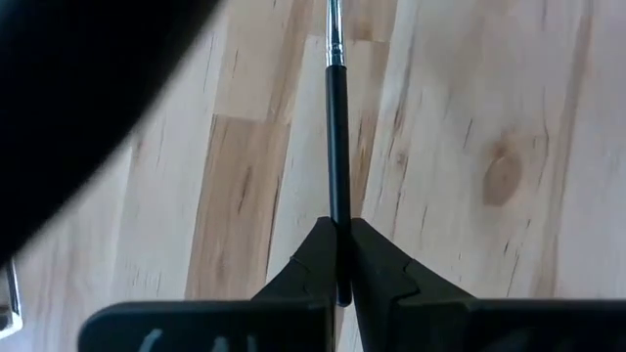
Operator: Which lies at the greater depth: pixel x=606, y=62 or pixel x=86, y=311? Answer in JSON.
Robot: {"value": "pixel x=86, y=311"}
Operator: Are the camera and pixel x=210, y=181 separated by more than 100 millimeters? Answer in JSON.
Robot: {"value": true}
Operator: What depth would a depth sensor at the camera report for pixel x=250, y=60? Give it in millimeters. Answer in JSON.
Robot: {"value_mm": 150}
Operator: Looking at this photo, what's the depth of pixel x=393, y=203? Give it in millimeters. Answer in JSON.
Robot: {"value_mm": 148}
